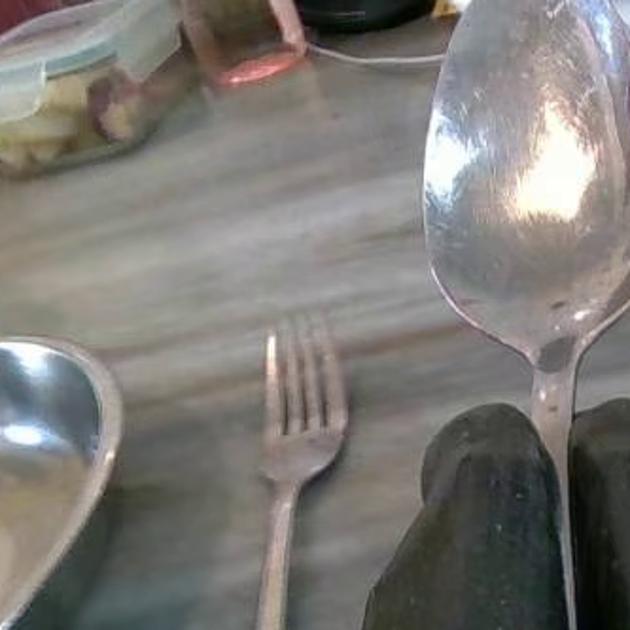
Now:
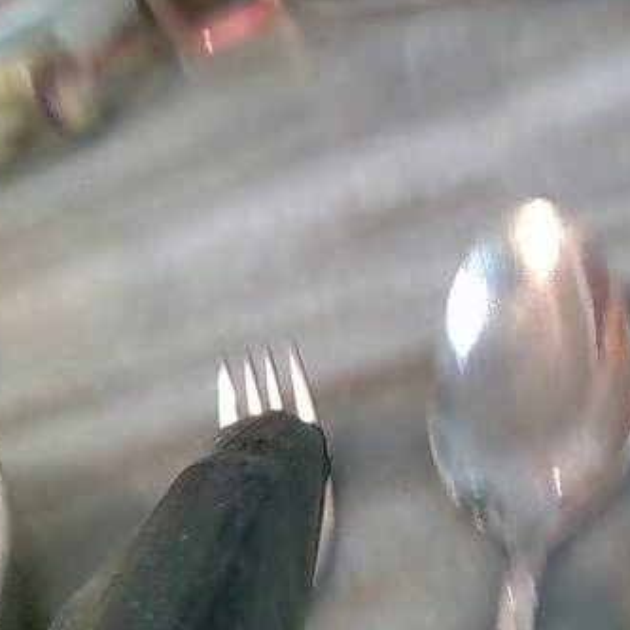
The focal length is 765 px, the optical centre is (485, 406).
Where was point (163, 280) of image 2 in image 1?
[204, 266]
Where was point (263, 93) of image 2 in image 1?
[289, 128]
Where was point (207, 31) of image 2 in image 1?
[238, 70]
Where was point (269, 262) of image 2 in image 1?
[295, 259]
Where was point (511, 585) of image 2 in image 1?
moved
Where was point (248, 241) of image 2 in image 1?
[277, 242]
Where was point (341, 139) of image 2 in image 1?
[356, 172]
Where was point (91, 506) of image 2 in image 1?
[156, 417]
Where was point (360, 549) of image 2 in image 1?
[366, 448]
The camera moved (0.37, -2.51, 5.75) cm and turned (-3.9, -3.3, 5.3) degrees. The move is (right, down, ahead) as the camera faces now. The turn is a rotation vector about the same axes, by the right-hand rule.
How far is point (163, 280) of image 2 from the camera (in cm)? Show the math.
In image 1: (204, 266)
Lens distortion: small
With the camera's turn undone = (204, 266) rotated by (3.9, 3.3, -5.3) degrees = (236, 239)
Disparity in x = 236 - 163 = 73 px
Pixels from centre = 236 - 485 = -249 px
Depth = (focal length · move right - pixels from centre · move ahead) / disparity = (765 · 0.37 - (-249) · 5.75) / 73 = (283.05 - (-1431.75)) / 73 = 1714.8 / 73 = 23.5 cm
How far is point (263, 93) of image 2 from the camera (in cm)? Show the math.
In image 1: (289, 128)
Lens distortion: small
With the camera's turn undone = (289, 128) rotated by (3.9, 3.3, -5.3) degrees = (303, 90)
Disparity in x = 303 - 263 = 40 px
Pixels from centre = 303 - 485 = -182 px
Depth = (focal length · move right - pixels from centre · move ahead) / disparity = (765 · 0.37 - (-182) · 5.75) / 40 = (283.05 - (-1046.5)) / 40 = 1329.55 / 40 = 33.2 cm
